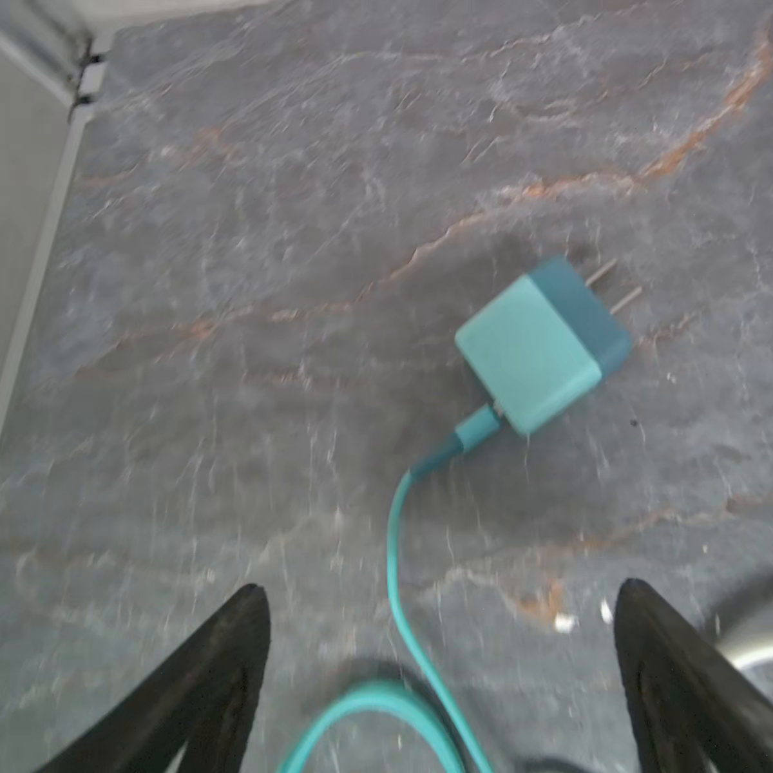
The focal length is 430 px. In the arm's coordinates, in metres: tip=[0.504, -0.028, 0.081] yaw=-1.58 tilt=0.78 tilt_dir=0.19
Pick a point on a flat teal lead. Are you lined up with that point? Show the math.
Flat teal lead: pixel (396, 534)
Spot straight below the gripper: (478, 571)
Error right in the image: about -0.030 m
Error up in the image: about 0.012 m
Image right, in the arm's axes = (cos(yaw), sin(yaw)) = (cos(-1.58), sin(-1.58)) = (-0.009, -1.000)
Image up, in the arm's axes = (-sin(yaw), cos(yaw)) = (1.000, -0.009)
Move = error right * image right + error up * image up = -0.030 * (-0.009, -1.000) + 0.012 * (1.000, -0.009) = (0.012, 0.030) m
New position = tip + move = (0.504, -0.028) + (0.012, 0.030) = (0.516, 0.002) m
Distance to move = sqrt(0.012^2 + 0.030^2) = 0.032 m
Lined up (within 0.02 m)? 0.032 >= 0.02, so no
